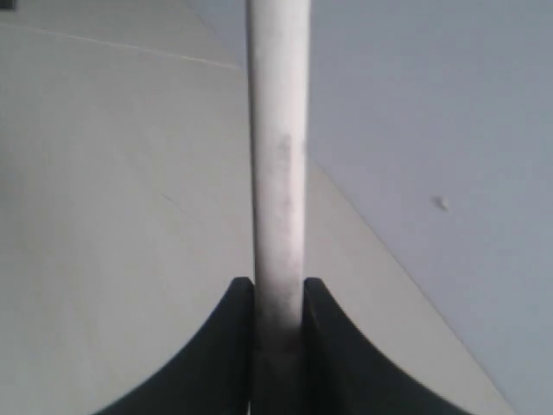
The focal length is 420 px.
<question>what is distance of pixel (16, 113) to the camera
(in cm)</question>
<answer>54.9cm, roughly.</answer>
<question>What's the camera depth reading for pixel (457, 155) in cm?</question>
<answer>62.9cm or so.</answer>
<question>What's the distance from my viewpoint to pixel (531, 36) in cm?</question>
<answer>Pixel (531, 36) sits about 54.3cm away.</answer>
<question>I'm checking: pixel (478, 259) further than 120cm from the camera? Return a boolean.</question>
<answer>false</answer>
